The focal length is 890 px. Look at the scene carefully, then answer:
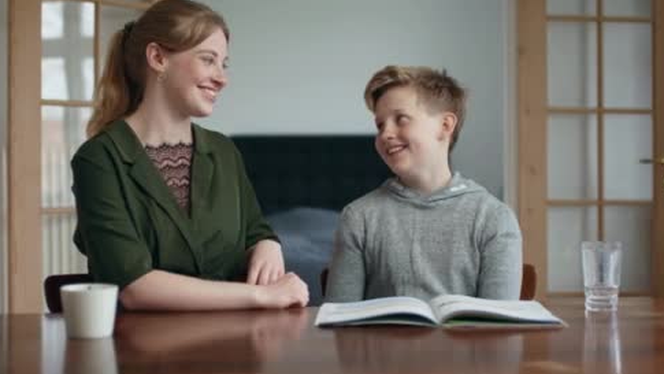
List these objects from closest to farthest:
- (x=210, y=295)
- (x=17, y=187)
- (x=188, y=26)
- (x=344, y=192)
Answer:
1. (x=210, y=295)
2. (x=188, y=26)
3. (x=17, y=187)
4. (x=344, y=192)

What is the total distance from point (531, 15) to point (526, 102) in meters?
0.35

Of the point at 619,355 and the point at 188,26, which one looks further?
the point at 188,26

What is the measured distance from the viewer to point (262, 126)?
5.32 meters

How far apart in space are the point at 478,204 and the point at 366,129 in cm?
367

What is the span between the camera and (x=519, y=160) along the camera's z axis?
11.9ft

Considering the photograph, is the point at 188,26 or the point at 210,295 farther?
the point at 188,26

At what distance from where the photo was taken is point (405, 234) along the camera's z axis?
5.67 feet

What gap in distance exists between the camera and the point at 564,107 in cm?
371

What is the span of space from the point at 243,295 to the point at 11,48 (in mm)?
2016

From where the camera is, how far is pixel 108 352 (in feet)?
3.58

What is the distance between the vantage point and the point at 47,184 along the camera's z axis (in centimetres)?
345

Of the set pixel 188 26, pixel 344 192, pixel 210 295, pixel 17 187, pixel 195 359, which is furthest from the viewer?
pixel 344 192

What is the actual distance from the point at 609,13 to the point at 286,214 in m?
2.02

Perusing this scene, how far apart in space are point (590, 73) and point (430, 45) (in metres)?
1.85

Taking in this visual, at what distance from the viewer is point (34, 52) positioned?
10.2 feet

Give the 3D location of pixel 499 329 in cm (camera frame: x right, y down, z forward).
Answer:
(23, 20, 126)

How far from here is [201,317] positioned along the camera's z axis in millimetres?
1370

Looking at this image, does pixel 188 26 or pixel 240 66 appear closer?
pixel 188 26

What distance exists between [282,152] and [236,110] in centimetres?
41

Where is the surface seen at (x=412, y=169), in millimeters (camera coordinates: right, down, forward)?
(161, -36, 1775)

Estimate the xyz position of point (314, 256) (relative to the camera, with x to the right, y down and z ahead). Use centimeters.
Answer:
(-7, 29, 366)

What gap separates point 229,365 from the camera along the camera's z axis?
3.32ft
